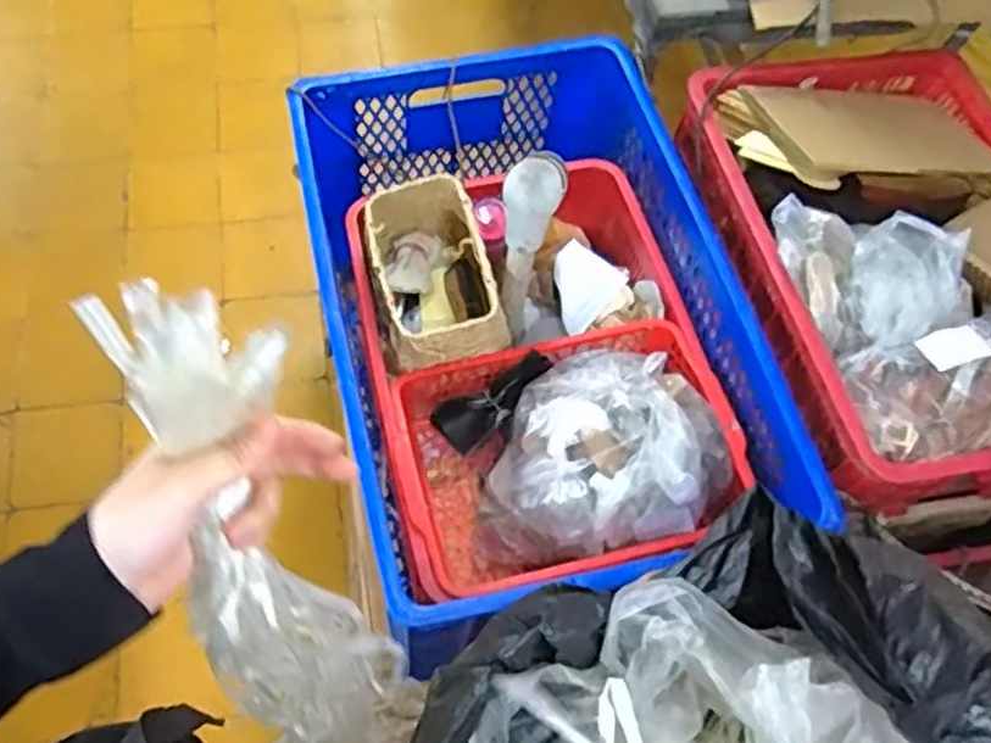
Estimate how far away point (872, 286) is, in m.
0.938
